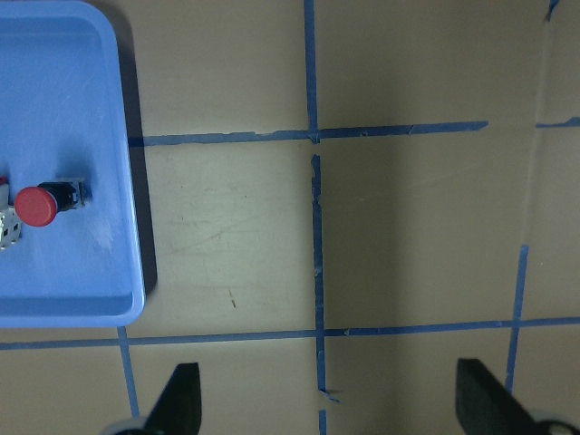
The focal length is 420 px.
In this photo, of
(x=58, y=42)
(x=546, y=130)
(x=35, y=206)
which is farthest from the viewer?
(x=546, y=130)

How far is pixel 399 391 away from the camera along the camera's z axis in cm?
53.1

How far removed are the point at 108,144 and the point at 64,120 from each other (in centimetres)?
5.0

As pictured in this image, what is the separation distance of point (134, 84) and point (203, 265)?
0.208 m

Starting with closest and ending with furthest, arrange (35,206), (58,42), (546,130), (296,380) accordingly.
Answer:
(35,206), (58,42), (546,130), (296,380)

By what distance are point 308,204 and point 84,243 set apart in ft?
0.839

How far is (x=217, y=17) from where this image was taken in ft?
1.377

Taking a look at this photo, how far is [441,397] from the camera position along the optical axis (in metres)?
0.534

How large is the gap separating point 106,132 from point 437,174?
0.358 metres

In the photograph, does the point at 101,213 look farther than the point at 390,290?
No

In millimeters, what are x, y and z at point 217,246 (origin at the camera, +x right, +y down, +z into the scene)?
(-86, 31, 479)

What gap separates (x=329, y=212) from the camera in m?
0.471

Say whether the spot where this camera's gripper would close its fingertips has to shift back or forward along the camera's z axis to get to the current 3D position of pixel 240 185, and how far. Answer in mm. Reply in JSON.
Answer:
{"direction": "forward", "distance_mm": 302}

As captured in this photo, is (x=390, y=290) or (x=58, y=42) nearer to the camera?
(x=58, y=42)

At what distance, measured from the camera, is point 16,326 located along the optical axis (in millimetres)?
471

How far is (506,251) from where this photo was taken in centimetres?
48.6

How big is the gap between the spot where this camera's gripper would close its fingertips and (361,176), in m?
0.325

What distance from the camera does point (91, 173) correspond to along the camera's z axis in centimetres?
45.4

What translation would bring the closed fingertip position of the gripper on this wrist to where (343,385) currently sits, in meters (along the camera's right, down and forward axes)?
(0.052, 0.151, 0.367)

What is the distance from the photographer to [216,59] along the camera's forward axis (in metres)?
0.429

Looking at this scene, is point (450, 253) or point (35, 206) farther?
point (450, 253)

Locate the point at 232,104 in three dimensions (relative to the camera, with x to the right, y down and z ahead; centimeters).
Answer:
(-6.3, -12.0, 44.1)

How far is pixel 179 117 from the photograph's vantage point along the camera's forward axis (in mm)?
443

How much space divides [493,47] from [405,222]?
0.201 meters

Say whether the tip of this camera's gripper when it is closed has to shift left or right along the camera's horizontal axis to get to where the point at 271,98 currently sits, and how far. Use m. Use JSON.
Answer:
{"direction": "left", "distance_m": 0.034}

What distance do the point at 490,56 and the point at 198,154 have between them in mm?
321

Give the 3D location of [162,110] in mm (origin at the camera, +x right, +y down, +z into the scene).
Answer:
(-136, -114, 441)
